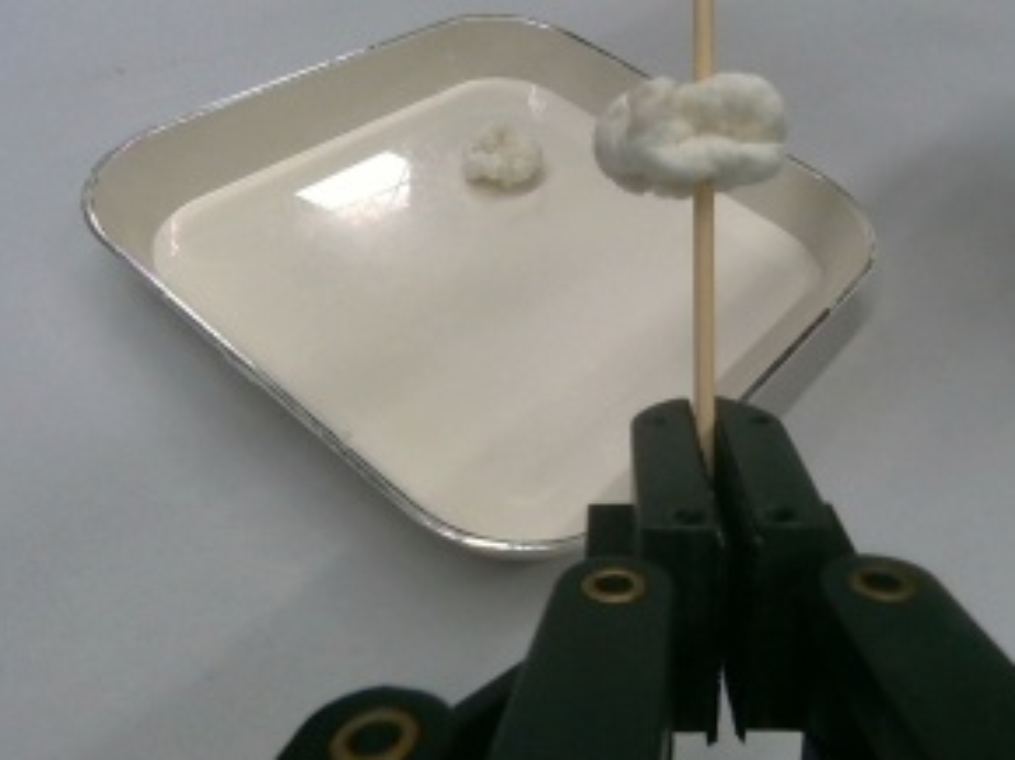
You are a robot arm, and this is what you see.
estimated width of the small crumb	0.02 m.
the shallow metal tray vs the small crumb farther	The small crumb.
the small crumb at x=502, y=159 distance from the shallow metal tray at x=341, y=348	0.07 m.
